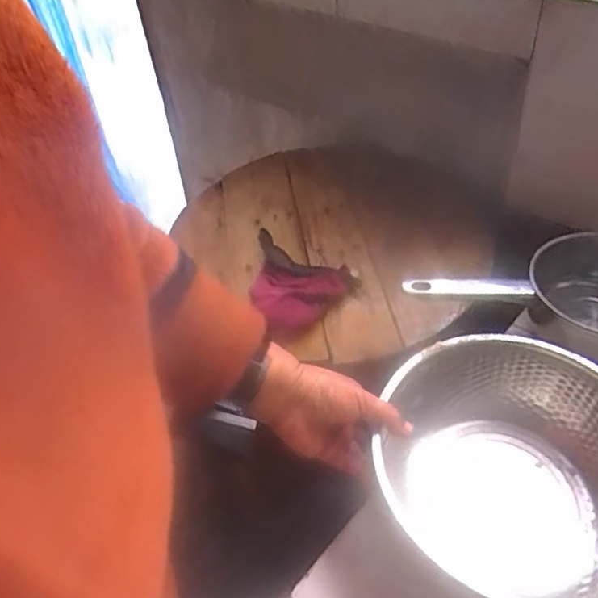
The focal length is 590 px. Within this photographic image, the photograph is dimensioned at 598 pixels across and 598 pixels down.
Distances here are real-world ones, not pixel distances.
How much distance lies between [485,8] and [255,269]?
0.435m

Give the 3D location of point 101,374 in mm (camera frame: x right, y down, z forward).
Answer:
(-82, 31, 243)

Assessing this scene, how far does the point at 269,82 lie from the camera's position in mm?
1019

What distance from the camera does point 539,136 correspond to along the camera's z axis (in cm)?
88.3

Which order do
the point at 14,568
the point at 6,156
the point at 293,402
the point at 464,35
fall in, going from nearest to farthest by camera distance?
1. the point at 14,568
2. the point at 6,156
3. the point at 293,402
4. the point at 464,35

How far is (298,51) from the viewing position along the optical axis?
3.033 feet

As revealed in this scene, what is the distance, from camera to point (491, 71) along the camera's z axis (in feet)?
2.438

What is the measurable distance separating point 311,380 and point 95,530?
29.9cm

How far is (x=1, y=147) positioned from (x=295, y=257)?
0.594 metres

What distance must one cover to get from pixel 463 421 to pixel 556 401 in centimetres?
9.1

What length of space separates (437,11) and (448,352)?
44.5 cm

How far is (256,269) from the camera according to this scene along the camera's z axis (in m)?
0.797

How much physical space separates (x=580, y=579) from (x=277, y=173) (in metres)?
0.654

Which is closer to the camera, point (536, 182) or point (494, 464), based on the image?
point (494, 464)

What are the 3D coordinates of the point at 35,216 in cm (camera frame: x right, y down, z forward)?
(-10.5, -3.3, 23.0)

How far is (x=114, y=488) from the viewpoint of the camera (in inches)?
9.37

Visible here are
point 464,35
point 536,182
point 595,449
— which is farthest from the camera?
point 536,182

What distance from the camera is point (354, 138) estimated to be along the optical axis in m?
1.001

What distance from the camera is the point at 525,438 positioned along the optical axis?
0.601 m

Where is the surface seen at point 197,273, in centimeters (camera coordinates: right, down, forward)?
(-8.2, -2.1, 47.0)

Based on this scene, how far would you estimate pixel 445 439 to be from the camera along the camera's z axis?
0.605 metres

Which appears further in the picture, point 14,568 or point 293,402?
point 293,402

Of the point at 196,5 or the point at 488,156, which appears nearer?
the point at 488,156
